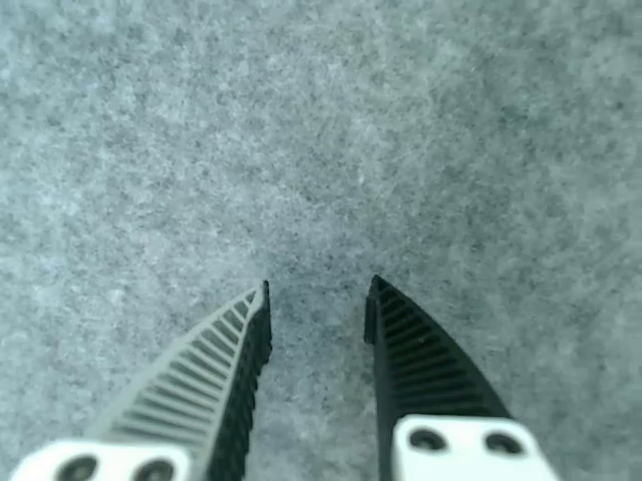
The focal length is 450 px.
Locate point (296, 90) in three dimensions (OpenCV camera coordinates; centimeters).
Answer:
(-0.6, -3.8, 11.3)

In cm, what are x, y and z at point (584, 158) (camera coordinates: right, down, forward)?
(7.0, -2.3, 12.1)

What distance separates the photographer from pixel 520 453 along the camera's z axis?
0.068 meters

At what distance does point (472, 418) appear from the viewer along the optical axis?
0.073 m

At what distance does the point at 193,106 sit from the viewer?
0.113m

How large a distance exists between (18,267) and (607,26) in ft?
0.537

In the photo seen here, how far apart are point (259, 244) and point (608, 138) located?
0.316ft

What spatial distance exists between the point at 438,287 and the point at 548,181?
0.040 meters

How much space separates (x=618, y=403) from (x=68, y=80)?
0.178 metres

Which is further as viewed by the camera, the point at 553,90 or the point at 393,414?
the point at 553,90

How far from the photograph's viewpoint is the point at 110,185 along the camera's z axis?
11.7 cm

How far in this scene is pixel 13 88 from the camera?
11.0cm

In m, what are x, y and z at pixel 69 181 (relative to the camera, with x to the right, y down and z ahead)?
(-0.064, -0.016, 0.116)

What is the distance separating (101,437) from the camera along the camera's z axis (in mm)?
76

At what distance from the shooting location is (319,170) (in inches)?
4.65

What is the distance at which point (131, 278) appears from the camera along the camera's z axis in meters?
0.122

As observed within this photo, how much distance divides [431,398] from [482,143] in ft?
0.228

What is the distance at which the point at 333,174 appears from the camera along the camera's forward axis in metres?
0.118

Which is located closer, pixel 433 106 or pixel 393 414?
pixel 393 414
